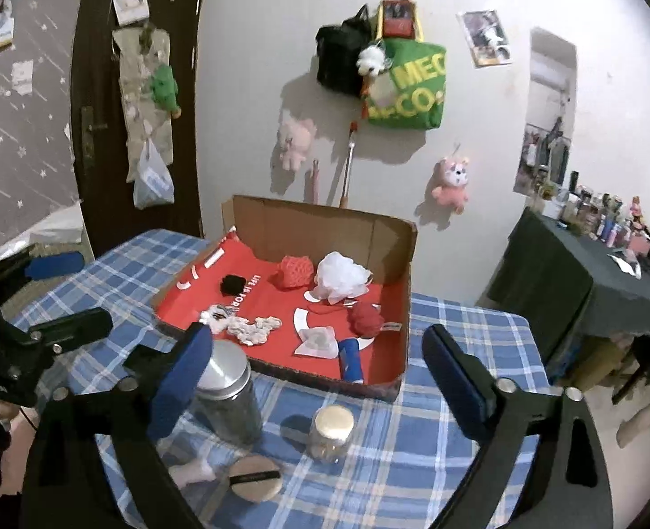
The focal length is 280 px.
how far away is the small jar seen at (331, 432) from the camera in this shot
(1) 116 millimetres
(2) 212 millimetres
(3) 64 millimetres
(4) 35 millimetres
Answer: (2) 212 millimetres
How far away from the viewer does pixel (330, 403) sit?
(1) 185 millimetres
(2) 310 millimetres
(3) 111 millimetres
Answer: (2) 310 millimetres
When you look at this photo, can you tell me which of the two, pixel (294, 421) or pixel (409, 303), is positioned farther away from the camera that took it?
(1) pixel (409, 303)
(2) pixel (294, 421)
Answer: (1) pixel (409, 303)
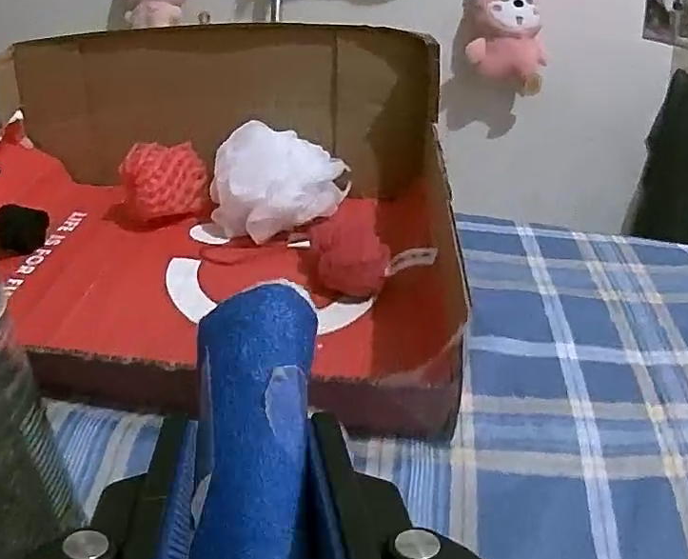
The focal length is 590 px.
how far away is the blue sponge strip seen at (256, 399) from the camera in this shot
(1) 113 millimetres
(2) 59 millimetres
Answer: (1) 113 millimetres
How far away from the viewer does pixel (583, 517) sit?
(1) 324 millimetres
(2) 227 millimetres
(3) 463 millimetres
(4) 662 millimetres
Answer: (2) 227 millimetres
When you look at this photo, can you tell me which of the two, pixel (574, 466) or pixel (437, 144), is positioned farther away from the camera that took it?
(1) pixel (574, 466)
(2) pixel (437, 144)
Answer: (2) pixel (437, 144)
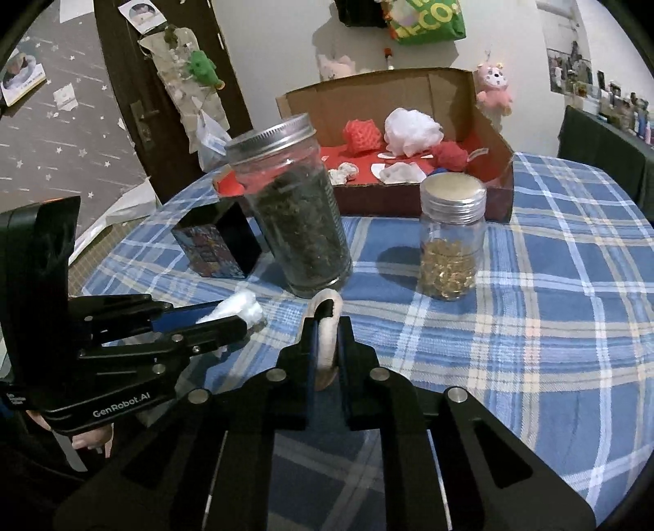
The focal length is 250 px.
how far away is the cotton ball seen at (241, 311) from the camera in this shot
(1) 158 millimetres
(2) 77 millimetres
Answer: (1) 158 millimetres
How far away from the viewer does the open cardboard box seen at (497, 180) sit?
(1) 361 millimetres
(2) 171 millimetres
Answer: (2) 171 millimetres
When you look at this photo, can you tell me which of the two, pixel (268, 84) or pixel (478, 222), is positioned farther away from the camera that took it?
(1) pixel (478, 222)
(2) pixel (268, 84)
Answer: (2) pixel (268, 84)
